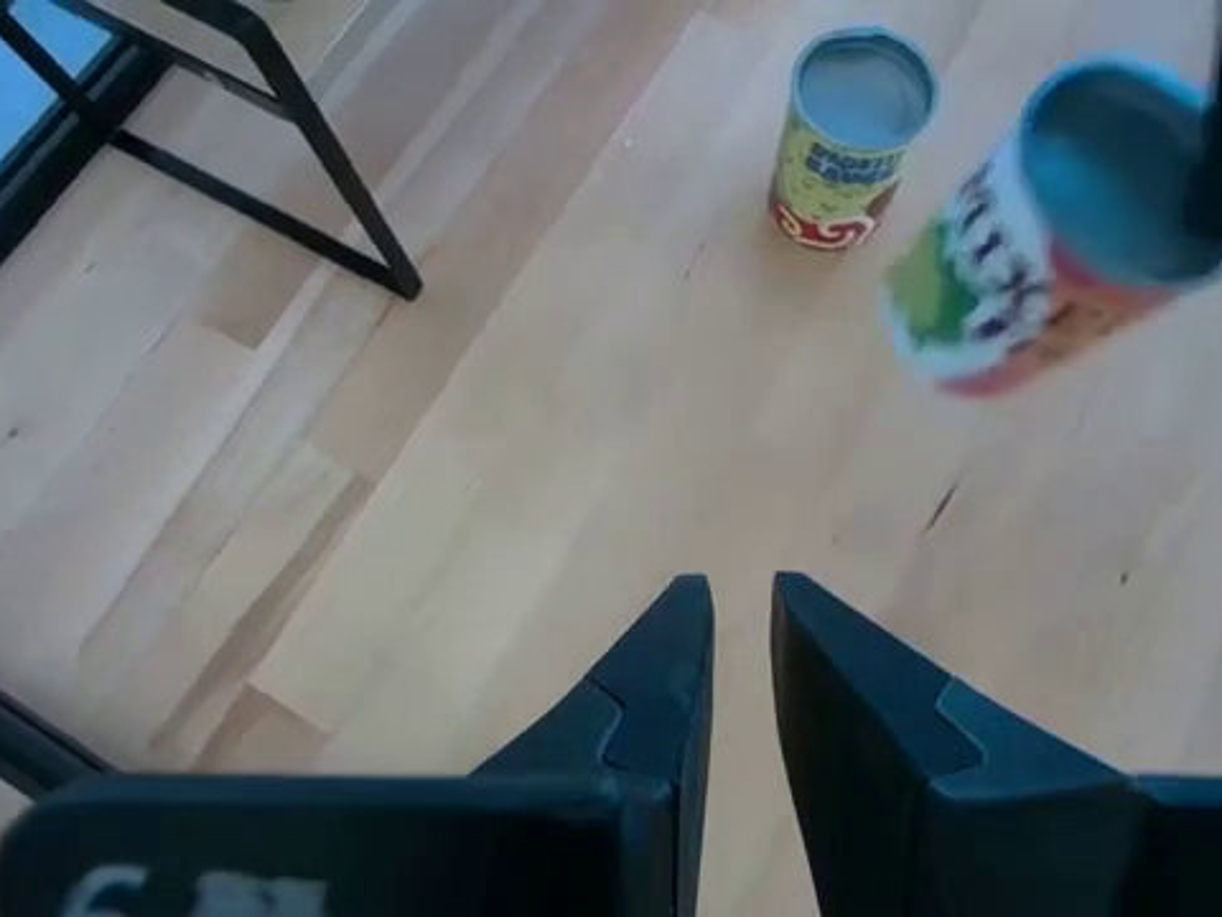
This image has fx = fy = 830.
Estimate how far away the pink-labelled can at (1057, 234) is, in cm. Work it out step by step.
Real size ≈ 5.6 cm
Edge pixels: (1007, 141), (1110, 332)
Size in pixels = √((1110 − 1007)² + (332 − 141)²) = 217 px
Distance from the camera = focal length × real size / size in pixels = 830 × 5.6 / 217 = 21.4 cm
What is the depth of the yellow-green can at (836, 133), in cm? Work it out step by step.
Real size ≈ 5.2 cm
Edge pixels: (790, 112), (899, 162)
Size in pixels = √((899 − 790)² + (162 − 112)²) = 120 px
Distance from the camera = focal length × real size / size in pixels = 830 × 5.2 / 120 = 36.0 cm
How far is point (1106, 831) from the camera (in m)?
0.04
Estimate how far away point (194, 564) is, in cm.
38.4
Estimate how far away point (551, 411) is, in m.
0.40
